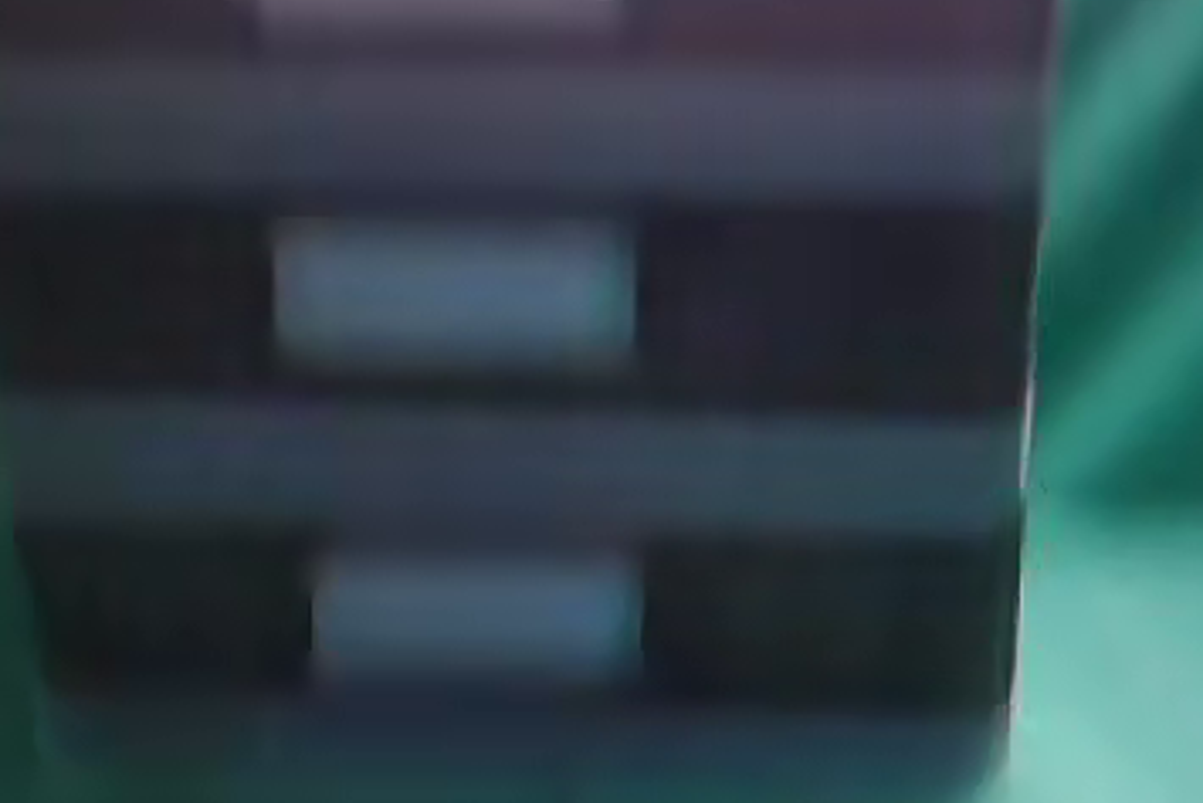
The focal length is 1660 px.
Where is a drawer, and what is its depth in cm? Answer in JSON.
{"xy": [655, 306], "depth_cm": 48.3}
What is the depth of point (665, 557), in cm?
51.5
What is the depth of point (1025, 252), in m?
0.47
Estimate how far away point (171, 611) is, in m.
0.54
